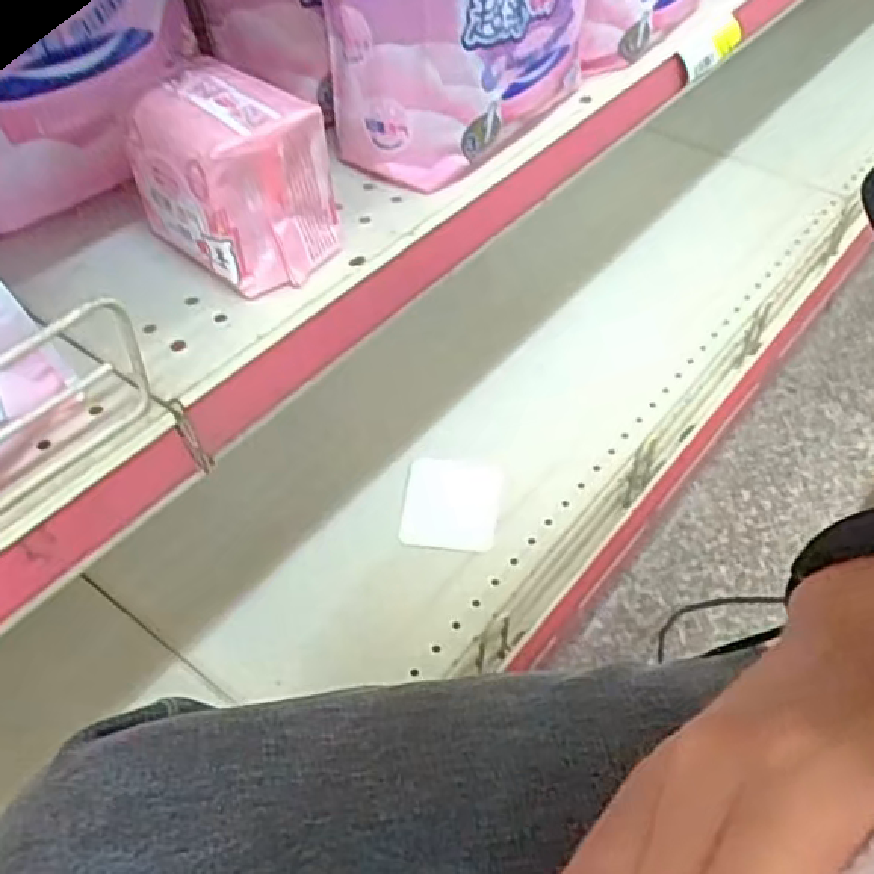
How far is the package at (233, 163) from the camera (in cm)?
41.1
